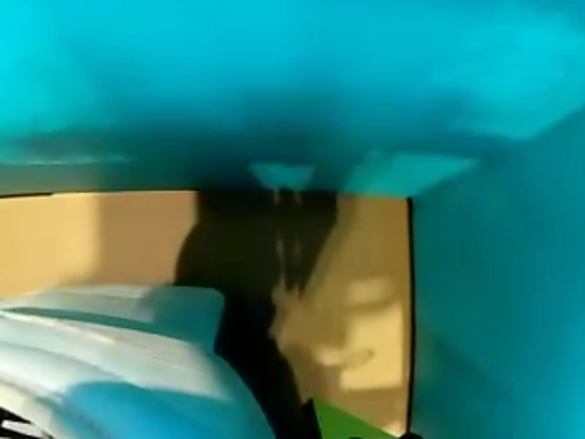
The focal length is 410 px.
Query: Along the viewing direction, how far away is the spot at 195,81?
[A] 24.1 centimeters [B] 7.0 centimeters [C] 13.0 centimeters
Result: [B]
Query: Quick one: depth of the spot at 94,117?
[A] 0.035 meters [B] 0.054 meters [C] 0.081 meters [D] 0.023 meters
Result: [C]
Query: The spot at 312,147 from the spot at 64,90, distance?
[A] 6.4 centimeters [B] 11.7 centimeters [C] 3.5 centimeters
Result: [A]
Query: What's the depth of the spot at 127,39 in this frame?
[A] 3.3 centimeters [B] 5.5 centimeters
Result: [B]
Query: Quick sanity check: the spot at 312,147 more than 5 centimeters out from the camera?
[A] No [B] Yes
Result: [B]
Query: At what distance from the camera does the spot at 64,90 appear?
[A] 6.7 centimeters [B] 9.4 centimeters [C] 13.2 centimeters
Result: [A]
